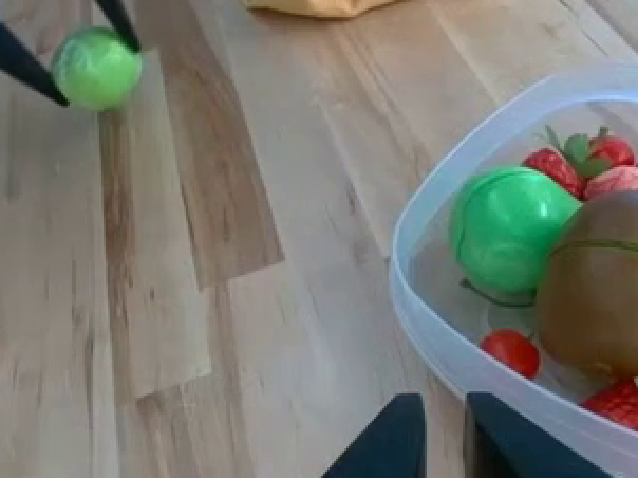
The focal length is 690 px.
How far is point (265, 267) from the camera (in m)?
0.334
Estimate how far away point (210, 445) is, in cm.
28.0
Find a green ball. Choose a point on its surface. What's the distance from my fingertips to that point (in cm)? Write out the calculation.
Where the fingertips would meet: pixel (455, 426), depth ≈ 10.9 cm
Green ball: pixel (94, 68), depth ≈ 37.6 cm
Ahead = object depth - fingertip depth = 37.6 - 10.9 = 26.7 cm
Right of the fingertips ≈ -17.2 cm
Down from the fingertips ≈ -15.0 cm
Total distance = sqrt(ahead^2 + right^2 + down^2) = sqrt(26.7^2 + (-17.2)^2 + (-15.0)^2) = 35.1 cm
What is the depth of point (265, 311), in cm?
31.7
